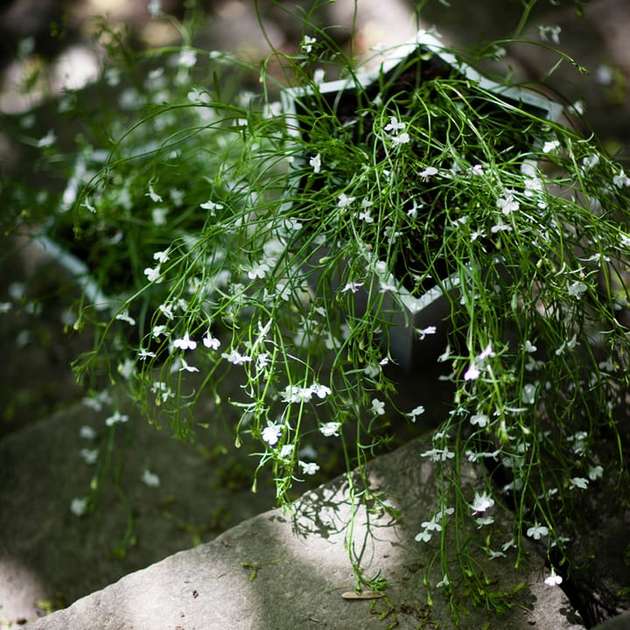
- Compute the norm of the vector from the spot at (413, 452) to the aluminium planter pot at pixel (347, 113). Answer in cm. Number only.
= 21.5
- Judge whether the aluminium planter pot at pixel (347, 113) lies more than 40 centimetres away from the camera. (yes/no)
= yes
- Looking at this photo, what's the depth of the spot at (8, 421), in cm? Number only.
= 82.4
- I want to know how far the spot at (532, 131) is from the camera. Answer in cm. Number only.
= 62.8
